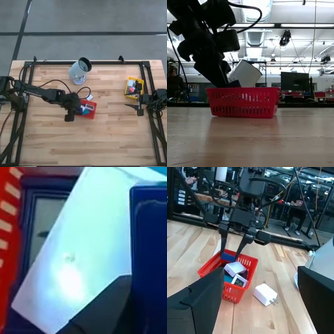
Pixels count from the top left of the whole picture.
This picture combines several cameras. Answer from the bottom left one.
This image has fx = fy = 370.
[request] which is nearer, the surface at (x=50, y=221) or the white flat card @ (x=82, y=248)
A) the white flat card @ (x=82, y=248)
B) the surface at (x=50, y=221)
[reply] A) the white flat card @ (x=82, y=248)
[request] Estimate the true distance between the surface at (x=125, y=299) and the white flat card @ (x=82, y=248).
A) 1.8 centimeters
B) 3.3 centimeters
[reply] B) 3.3 centimeters
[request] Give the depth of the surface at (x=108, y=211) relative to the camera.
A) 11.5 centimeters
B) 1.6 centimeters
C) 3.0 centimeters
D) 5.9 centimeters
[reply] A) 11.5 centimeters
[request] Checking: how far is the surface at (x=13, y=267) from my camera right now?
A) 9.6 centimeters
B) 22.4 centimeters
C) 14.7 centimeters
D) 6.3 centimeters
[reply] C) 14.7 centimeters
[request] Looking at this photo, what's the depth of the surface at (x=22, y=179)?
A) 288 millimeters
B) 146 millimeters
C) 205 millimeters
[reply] B) 146 millimeters
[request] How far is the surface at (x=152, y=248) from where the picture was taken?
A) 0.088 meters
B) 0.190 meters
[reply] A) 0.088 meters
